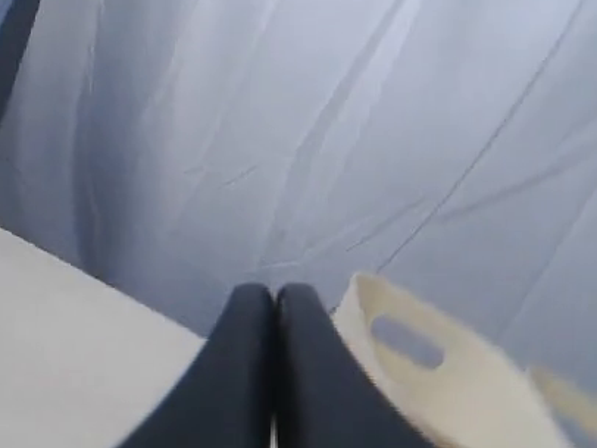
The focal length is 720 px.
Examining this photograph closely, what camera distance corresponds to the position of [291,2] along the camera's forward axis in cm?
79.2

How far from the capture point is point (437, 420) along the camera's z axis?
27.07 inches

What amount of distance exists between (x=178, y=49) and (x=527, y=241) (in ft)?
1.51

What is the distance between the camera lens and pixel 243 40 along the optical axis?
0.81 metres

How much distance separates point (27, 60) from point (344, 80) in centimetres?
43.1

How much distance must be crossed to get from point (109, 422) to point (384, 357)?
27.6 cm

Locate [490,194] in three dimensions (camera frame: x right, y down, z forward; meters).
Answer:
(0.217, -0.034, 0.835)

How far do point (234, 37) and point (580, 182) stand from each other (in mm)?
423

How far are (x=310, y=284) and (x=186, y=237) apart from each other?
0.531 feet

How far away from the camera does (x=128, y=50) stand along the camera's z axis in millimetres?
861

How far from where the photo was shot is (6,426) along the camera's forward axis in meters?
0.48

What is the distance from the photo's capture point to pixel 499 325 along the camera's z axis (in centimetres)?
88.3

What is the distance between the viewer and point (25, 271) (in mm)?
657

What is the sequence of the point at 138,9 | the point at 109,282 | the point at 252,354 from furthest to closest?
the point at 109,282
the point at 138,9
the point at 252,354

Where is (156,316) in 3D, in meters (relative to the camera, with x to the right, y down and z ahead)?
(-0.141, 0.091, 0.728)

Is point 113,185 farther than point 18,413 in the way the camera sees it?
Yes

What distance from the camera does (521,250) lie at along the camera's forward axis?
0.85m

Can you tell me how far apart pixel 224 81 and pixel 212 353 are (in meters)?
0.76

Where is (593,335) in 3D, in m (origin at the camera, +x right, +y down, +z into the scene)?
(0.341, 0.127, 0.883)

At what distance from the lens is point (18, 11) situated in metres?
0.92

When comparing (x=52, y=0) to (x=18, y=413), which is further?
(x=52, y=0)

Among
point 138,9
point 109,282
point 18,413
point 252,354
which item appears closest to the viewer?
point 252,354

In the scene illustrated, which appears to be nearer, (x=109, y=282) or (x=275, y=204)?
(x=275, y=204)
